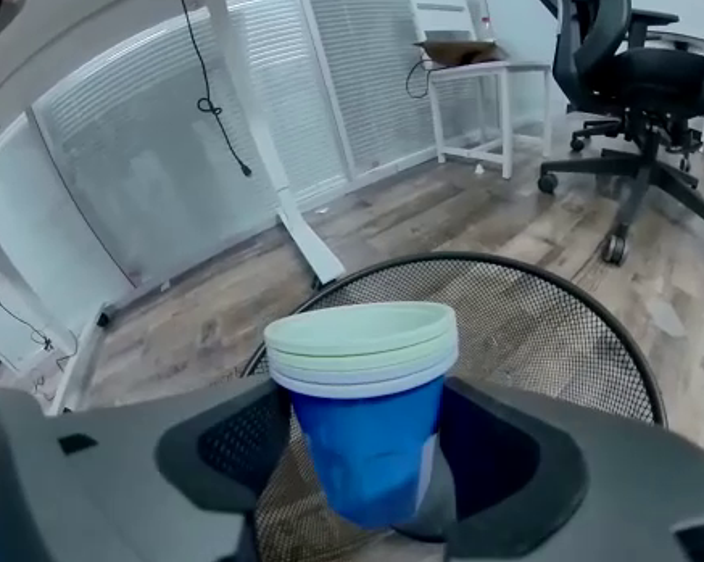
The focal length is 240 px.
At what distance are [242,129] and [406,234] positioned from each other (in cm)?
70.7

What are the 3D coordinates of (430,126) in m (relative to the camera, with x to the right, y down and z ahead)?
(0.399, -0.784, 1.055)

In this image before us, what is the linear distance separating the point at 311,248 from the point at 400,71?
93.8cm

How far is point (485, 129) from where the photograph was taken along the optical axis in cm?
107.8

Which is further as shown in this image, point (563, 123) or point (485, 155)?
point (563, 123)

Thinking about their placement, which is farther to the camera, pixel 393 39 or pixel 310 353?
pixel 393 39

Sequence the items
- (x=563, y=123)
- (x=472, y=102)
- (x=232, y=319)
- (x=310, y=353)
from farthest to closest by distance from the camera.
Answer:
(x=563, y=123) > (x=472, y=102) > (x=232, y=319) > (x=310, y=353)

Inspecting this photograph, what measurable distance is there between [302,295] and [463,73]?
93.4cm

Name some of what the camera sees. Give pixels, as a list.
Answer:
- round black wire-mesh trash bin (543, 322)

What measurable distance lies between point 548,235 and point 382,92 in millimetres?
888

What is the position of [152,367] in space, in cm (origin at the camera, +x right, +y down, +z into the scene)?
(-53.5, 24.3, 54.4)

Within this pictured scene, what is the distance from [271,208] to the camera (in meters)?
0.96

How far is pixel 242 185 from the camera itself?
2.845ft

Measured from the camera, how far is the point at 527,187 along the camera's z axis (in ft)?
2.25

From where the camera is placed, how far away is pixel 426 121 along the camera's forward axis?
3.380 feet

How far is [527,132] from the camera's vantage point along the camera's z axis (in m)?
1.18

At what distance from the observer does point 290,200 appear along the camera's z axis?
66.0 cm

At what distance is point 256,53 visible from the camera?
62.9 cm
